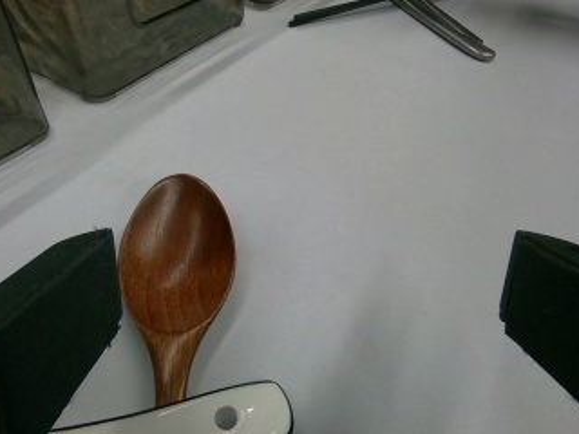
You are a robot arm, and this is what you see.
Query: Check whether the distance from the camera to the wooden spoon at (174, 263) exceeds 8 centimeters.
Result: Yes.
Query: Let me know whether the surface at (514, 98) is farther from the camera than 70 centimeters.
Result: No.
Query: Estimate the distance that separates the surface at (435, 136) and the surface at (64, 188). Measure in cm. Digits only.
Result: 20.2
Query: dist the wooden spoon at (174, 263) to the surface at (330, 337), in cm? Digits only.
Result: 6.3
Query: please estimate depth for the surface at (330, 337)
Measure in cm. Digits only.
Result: 14.4
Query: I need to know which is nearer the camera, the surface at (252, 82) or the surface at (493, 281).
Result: surface at (493, 281)
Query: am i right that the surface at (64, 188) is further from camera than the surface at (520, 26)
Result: No.
